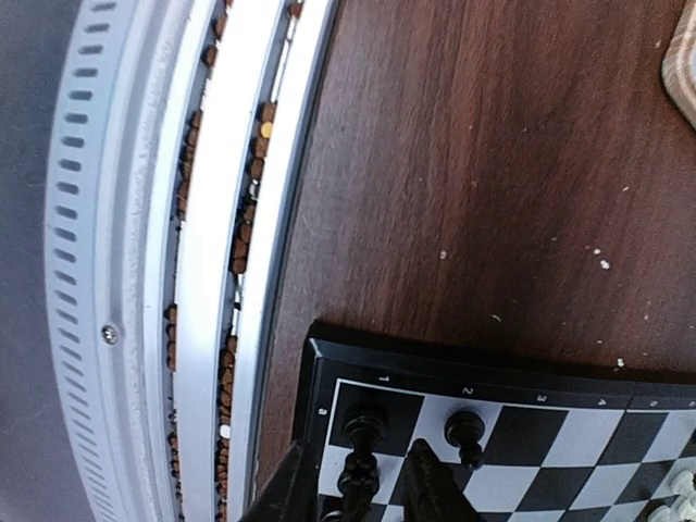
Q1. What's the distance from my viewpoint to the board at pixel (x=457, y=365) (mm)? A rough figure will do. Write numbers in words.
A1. one hundred twenty-five millimetres

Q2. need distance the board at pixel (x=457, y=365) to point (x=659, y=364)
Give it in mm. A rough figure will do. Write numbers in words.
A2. one hundred fourteen millimetres

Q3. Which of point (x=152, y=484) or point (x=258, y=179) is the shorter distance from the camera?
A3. point (x=258, y=179)

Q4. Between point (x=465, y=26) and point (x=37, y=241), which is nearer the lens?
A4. point (x=465, y=26)

